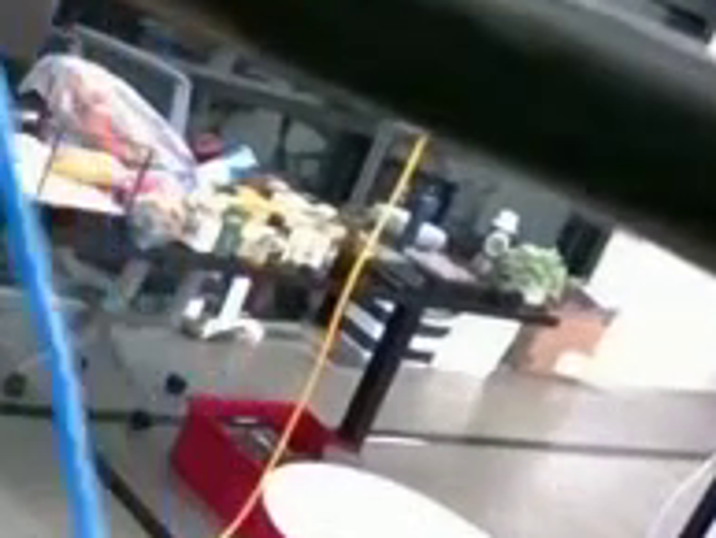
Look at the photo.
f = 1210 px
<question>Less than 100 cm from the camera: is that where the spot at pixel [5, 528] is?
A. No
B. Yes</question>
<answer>A.</answer>
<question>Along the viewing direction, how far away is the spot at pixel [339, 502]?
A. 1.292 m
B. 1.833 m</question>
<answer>B.</answer>
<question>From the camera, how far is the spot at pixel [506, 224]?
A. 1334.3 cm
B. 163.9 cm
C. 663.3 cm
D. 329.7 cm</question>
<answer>D.</answer>
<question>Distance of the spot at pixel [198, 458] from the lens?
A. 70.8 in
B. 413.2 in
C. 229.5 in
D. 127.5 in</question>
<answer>D.</answer>
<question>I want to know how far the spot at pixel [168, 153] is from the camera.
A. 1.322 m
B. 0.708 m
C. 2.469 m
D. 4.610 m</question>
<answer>C.</answer>
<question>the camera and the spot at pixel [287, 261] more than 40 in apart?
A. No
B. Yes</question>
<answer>B.</answer>
